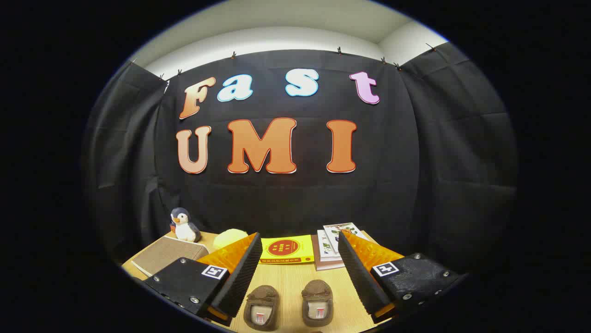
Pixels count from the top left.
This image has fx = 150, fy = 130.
does the camera sit more than 900 mm from the table located at (286,282)
Yes or no? no
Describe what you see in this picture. A fisheye view shows two gripper fingers over a wooden table with a pair of slippers, a penguin toy and some books, in front of a black curtain with big colourful letters on it.
which one is more distant the yellow book located at (286,249) or point (207,215) Point (207,215) is the more distant one.
Quick one: point (236,238) nearer the lens than point (413,244)? Yes or no? yes
Depth reading at the penguin plush located at (183,225)? Roughly 513 mm from the viewpoint.
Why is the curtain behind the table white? The curtain isn't white; it is black.
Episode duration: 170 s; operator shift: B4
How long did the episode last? The episode lasted 170 s.
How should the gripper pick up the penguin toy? Close the jaws gently around its body and lift it straight up without squeezing hard.
